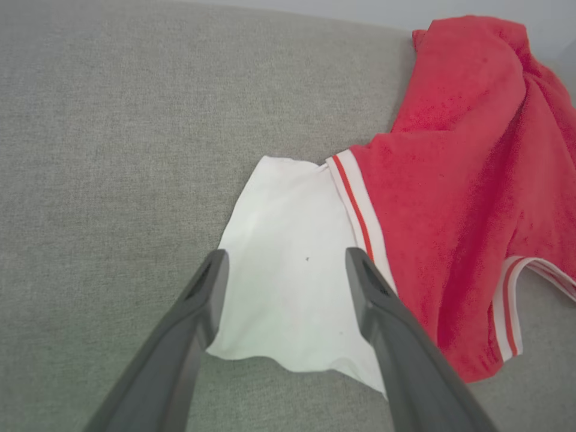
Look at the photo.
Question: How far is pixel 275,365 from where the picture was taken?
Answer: Its depth is about 6 inches.

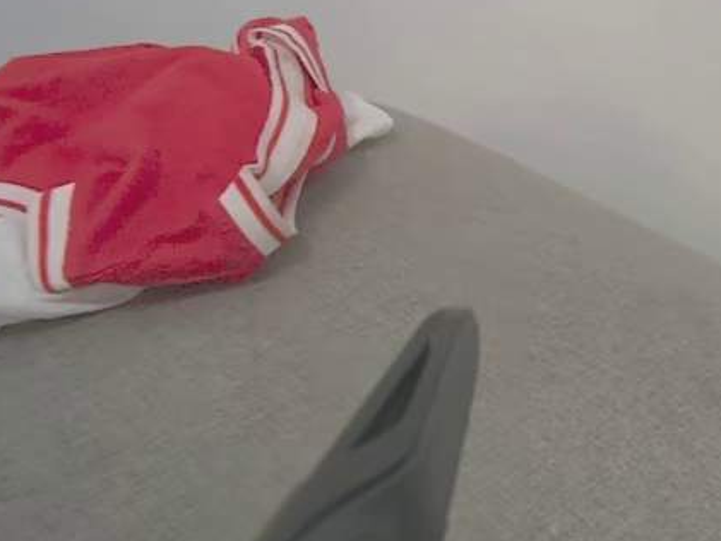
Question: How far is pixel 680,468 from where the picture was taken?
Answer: Its depth is about 11 inches.

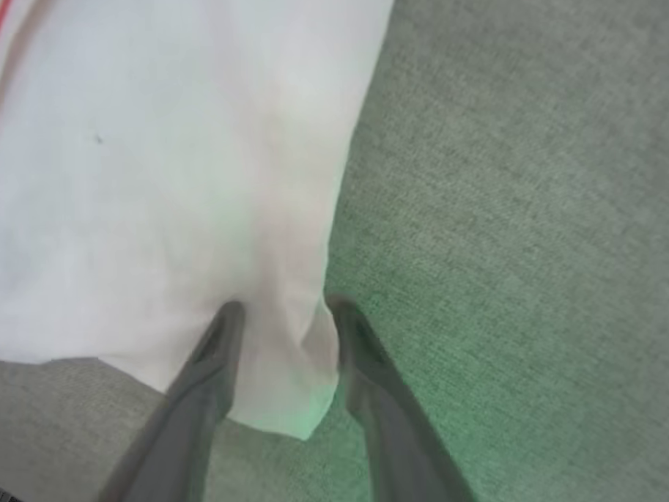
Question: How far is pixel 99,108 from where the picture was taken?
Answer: Its depth is about 4 inches.

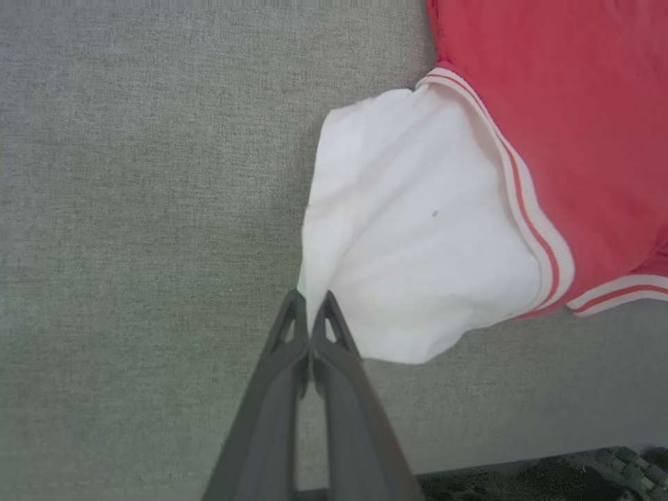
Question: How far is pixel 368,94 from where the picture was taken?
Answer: Its depth is about 6 inches.

